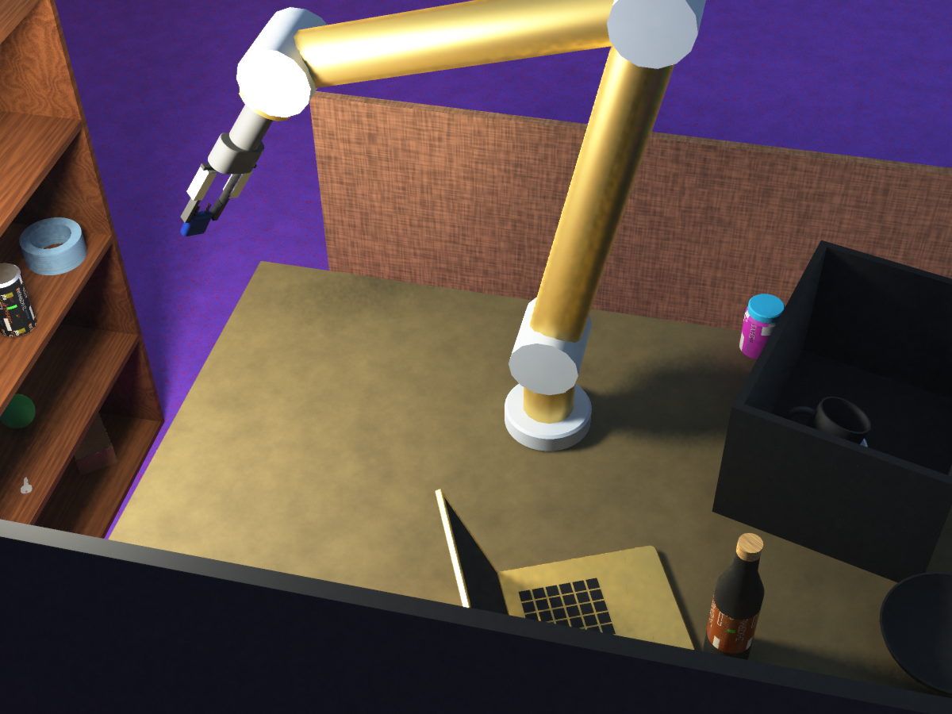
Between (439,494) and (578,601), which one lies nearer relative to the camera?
(439,494)

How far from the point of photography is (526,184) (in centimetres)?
245.6

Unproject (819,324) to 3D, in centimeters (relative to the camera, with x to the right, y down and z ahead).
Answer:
(55.0, -5.3, 204.2)

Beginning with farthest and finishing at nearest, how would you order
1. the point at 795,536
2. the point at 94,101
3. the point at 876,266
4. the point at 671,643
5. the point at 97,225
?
the point at 94,101 > the point at 97,225 > the point at 876,266 > the point at 795,536 > the point at 671,643

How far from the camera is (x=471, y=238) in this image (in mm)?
2580

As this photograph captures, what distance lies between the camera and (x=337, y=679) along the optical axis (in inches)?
51.53

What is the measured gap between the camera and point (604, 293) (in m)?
2.601

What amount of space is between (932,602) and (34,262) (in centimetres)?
164.8

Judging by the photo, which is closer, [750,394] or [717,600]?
[717,600]

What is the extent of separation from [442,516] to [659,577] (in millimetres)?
355

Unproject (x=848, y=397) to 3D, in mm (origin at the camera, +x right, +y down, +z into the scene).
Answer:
(589, 63, 2015)

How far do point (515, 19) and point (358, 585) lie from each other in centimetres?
79.0

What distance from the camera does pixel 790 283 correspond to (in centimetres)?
247.5

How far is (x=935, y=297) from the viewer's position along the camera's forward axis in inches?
74.97

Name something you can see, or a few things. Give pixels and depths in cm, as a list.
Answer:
- jar (759, 323): 202.5 cm

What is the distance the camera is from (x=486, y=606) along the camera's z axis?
5.207 feet

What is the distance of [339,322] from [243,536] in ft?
1.530

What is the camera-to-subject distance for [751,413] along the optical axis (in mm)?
1693
